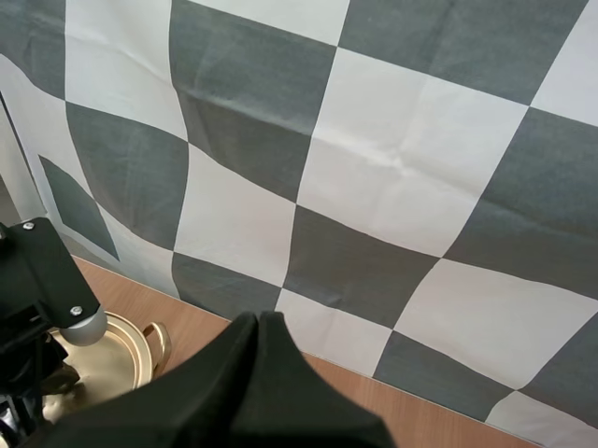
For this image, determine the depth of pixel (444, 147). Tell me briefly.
The camera is separated from pixel (444, 147) by 30 centimetres.
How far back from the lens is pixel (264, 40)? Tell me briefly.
The camera sees pixel (264, 40) at a depth of 32 centimetres.
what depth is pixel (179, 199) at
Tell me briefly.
The image puts pixel (179, 199) at a depth of 47 centimetres.
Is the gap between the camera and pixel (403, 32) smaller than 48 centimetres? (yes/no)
yes
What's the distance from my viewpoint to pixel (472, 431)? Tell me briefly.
The camera sees pixel (472, 431) at a depth of 46 centimetres.
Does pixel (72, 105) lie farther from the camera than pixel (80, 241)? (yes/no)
no
